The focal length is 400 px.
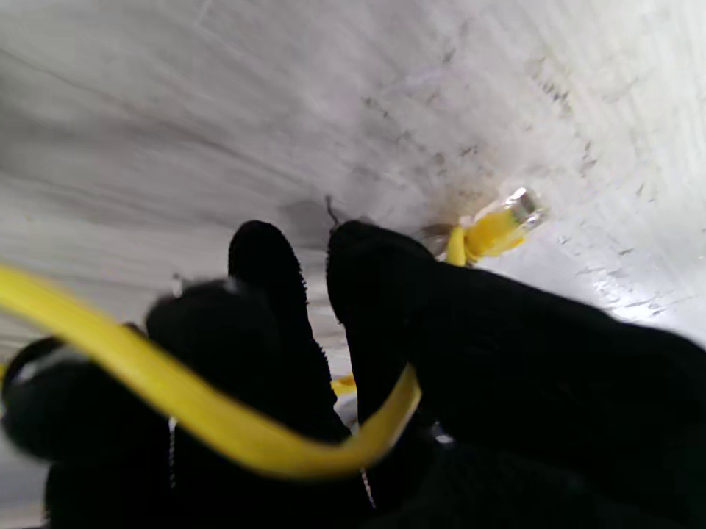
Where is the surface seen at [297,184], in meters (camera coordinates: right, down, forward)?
(-0.016, -0.022, 0.111)

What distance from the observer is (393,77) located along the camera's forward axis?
0.09 meters

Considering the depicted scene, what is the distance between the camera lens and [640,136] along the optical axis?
13.5 cm

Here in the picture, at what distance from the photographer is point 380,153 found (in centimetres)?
10.9

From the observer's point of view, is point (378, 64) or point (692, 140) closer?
point (378, 64)

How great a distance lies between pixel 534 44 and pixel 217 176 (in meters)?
0.08

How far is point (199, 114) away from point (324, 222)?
52mm

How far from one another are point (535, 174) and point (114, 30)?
0.12m

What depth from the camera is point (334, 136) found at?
100 mm

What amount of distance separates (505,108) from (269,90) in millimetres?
62

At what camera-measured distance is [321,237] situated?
132 mm

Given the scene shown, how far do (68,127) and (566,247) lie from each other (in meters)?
0.19

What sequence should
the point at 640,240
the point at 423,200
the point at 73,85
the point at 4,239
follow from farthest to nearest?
1. the point at 640,240
2. the point at 423,200
3. the point at 4,239
4. the point at 73,85

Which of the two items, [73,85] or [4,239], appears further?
[4,239]

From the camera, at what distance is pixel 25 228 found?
0.313 feet

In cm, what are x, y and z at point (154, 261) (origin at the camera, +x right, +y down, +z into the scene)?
(-6.1, -0.1, 12.0)

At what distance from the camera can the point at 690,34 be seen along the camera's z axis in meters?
0.10

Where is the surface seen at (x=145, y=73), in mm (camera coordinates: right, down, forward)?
(-40, -37, 75)

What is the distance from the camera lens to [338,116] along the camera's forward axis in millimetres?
95

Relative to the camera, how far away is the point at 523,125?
11.5 centimetres

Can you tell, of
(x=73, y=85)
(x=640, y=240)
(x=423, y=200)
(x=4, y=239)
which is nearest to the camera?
(x=73, y=85)

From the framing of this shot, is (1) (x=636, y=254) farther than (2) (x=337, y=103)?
Yes

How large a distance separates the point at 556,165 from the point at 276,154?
0.305 ft
